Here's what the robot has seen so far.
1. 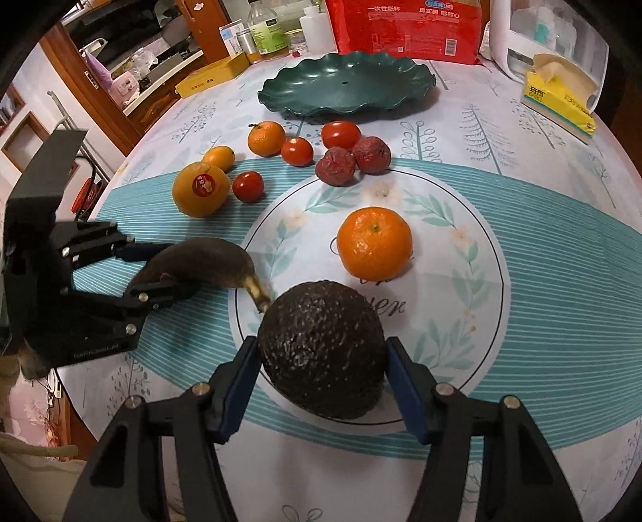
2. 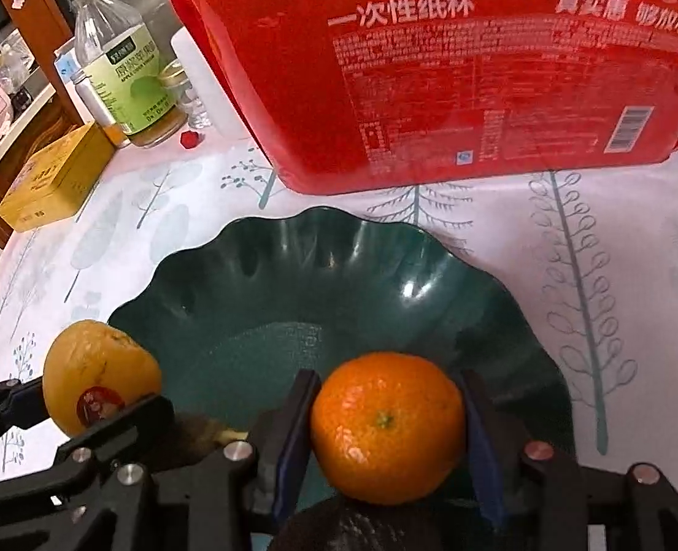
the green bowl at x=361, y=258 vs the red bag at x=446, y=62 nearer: The red bag.
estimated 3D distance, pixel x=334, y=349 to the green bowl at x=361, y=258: 0.043 m.
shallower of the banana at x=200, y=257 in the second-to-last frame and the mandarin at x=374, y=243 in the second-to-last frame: The mandarin.
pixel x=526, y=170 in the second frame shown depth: 0.193 m.
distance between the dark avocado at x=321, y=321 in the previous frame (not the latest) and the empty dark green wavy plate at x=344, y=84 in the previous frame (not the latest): 0.329 m.
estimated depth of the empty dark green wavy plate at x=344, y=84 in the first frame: 0.262 m.
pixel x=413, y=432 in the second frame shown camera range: 0.088 m.
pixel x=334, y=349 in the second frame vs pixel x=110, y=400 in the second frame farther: Pixel x=334, y=349 in the second frame.
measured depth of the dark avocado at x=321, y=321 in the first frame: 0.097 m.
